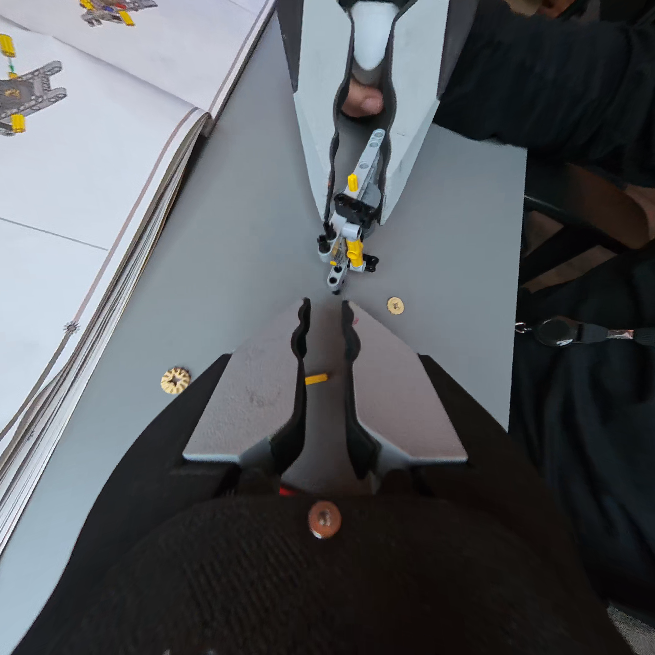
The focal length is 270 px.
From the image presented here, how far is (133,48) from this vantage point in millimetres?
185

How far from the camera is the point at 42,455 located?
0.118m

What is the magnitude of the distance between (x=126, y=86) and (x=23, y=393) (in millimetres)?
179

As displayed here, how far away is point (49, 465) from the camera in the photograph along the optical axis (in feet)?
0.388

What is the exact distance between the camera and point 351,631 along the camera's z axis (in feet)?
0.126

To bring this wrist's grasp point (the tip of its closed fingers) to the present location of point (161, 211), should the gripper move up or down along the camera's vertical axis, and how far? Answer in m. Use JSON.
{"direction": "up", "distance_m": 0.052}

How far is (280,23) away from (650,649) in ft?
5.885

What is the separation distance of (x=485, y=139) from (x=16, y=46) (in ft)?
1.222

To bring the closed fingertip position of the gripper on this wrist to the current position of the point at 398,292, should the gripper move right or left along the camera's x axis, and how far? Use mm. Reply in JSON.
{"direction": "right", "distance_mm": 52}

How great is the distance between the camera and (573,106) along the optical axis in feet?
0.883

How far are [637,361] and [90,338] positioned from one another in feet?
1.243

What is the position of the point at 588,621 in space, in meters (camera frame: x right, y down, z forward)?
(0.040, 0.045, 0.042)

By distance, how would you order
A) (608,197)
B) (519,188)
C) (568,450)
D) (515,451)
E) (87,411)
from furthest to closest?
(608,197) → (519,188) → (568,450) → (87,411) → (515,451)

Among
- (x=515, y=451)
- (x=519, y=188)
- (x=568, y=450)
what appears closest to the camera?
(x=515, y=451)

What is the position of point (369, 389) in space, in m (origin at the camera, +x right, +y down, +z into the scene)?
(0.013, 0.018, 0.082)

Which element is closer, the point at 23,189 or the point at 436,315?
the point at 23,189

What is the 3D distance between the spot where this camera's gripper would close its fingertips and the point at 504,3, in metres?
0.308

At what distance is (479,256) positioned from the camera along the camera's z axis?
0.241 m

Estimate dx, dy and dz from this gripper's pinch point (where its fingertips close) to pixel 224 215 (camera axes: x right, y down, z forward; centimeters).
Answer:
(-6.6, -5.7, 2.5)

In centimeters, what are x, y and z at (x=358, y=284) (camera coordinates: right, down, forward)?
(2.2, -3.0, 19.4)

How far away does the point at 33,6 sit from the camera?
0.170m

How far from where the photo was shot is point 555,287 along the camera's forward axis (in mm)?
323

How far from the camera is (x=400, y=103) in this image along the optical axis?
0.461 feet

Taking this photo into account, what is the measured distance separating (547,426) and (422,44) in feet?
0.980

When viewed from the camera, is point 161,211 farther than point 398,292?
No

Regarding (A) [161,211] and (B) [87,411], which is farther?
(A) [161,211]
